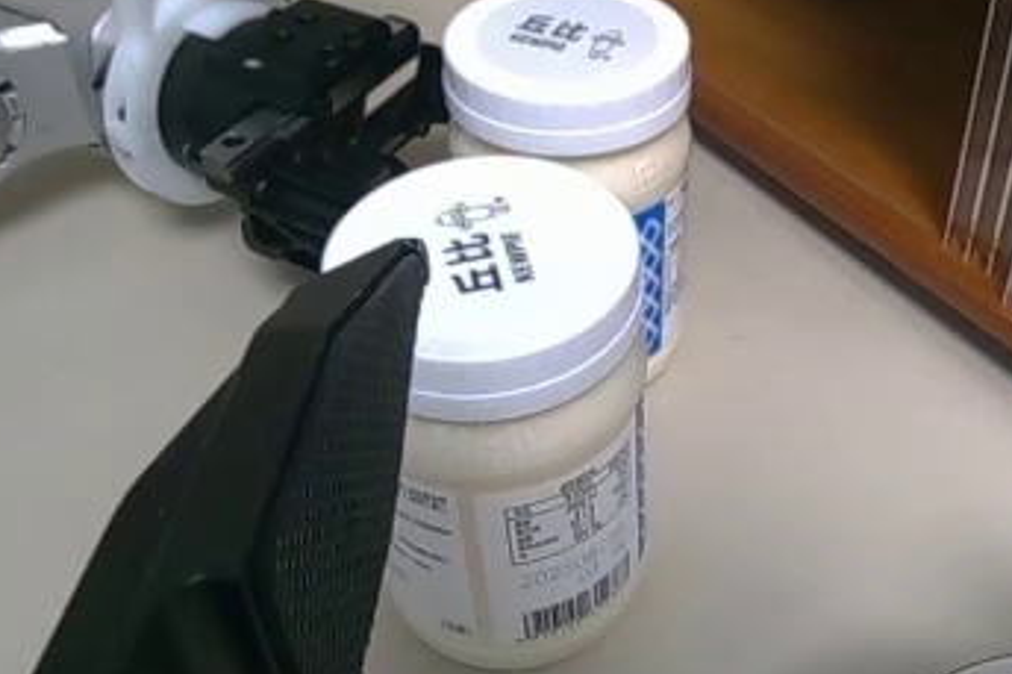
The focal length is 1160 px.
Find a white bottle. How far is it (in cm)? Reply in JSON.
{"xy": [522, 531], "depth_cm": 21.2}
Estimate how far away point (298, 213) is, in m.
0.284
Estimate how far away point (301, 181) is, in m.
0.287
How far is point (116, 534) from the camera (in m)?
0.071
